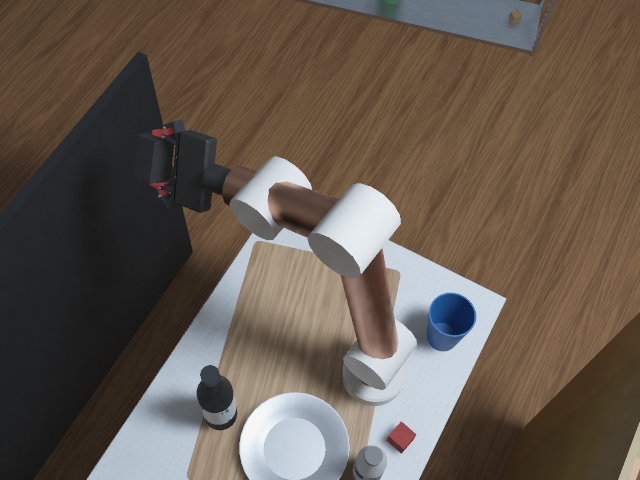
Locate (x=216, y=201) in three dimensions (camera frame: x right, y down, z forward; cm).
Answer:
(-30.4, -11.3, 241.3)

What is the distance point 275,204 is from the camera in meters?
1.207

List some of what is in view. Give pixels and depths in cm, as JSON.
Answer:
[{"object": "bottle", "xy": [370, 463], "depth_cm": 133.0}, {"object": "plate", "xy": [294, 440], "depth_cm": 146.7}]

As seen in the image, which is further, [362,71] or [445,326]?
[362,71]

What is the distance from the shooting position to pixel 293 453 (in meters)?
1.457

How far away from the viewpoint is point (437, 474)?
2.074 metres

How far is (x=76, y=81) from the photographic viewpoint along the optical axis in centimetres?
259.4

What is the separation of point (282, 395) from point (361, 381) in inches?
5.71

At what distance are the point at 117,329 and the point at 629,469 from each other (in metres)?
1.375

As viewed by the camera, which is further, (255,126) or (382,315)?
(255,126)

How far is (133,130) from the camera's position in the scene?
5.476 feet

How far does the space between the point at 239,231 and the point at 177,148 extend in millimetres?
1041

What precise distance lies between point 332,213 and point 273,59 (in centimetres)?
166.5

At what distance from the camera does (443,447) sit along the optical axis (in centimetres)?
210.5

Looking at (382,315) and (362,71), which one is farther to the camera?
(362,71)

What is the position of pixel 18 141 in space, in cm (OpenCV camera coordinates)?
(-91.2, -29.8, 248.5)

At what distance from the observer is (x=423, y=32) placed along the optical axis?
2.734m

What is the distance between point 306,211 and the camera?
1.153 m
